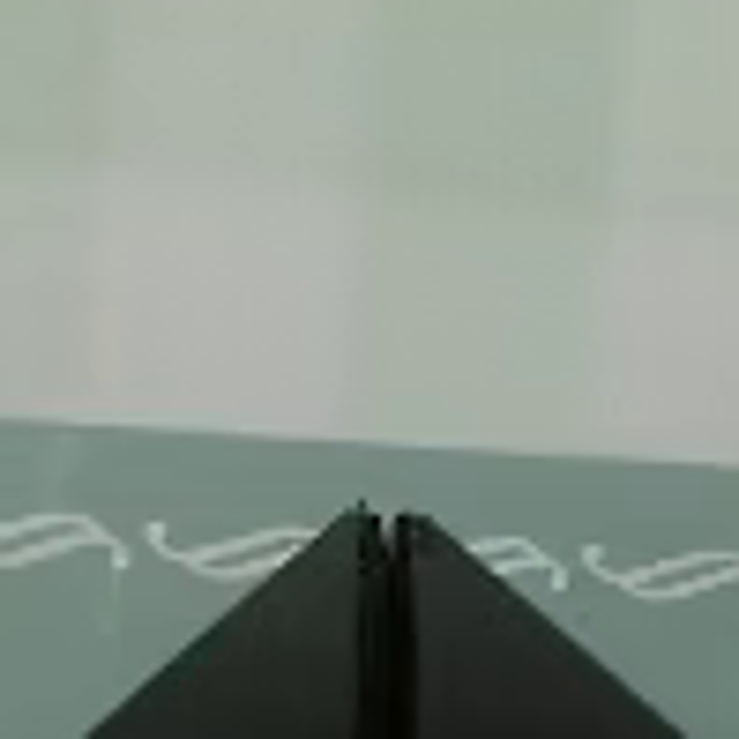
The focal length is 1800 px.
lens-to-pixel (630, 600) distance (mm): 287
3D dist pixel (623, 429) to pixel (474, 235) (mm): 39
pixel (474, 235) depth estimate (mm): 275
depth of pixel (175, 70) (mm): 266
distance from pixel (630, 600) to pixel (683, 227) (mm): 60
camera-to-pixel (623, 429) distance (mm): 282
